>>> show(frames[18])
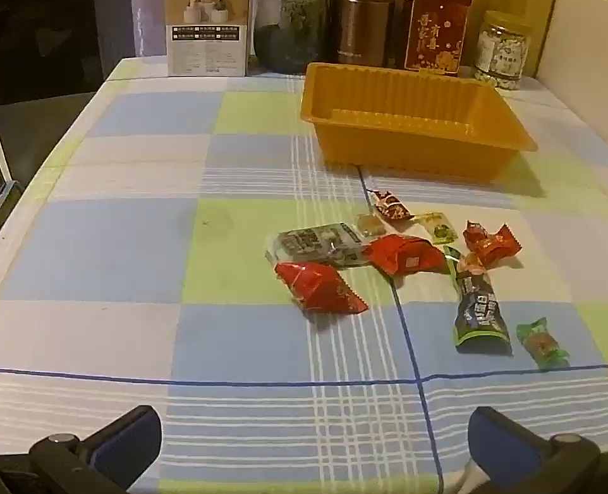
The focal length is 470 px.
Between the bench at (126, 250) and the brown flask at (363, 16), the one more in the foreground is the bench.
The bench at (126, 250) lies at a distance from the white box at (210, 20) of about 46 cm.
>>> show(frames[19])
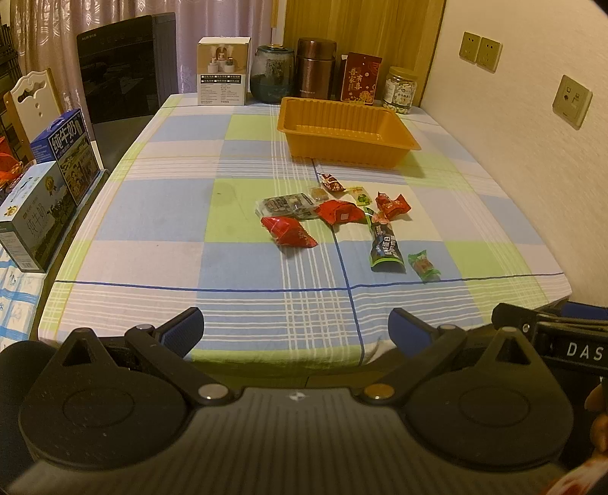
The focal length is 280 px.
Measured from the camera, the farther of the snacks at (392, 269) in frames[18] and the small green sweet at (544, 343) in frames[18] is the snacks.
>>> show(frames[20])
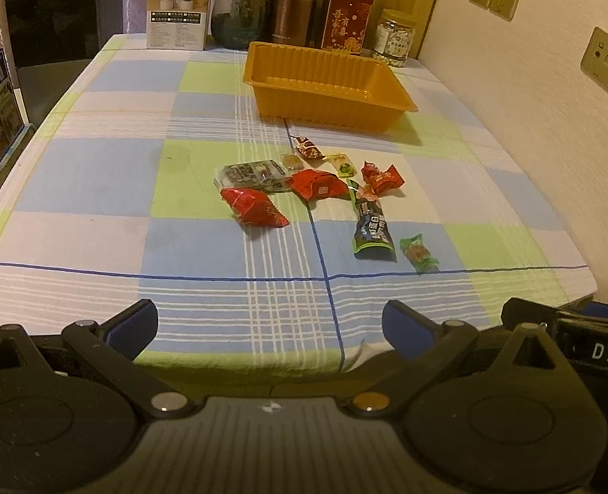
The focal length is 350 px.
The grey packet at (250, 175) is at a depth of 37 cm.
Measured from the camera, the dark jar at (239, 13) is 61 cm away.
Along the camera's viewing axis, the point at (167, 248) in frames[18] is 41 cm out.
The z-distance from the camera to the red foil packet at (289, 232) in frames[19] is 34 cm.
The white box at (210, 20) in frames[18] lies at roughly 68 cm from the camera.
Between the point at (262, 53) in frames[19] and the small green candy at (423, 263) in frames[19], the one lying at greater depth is the point at (262, 53) in frames[19].
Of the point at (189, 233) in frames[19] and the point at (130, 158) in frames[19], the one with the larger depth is the point at (130, 158) in frames[19].
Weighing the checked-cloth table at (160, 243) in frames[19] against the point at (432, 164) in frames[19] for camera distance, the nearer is the checked-cloth table at (160, 243) in frames[19].
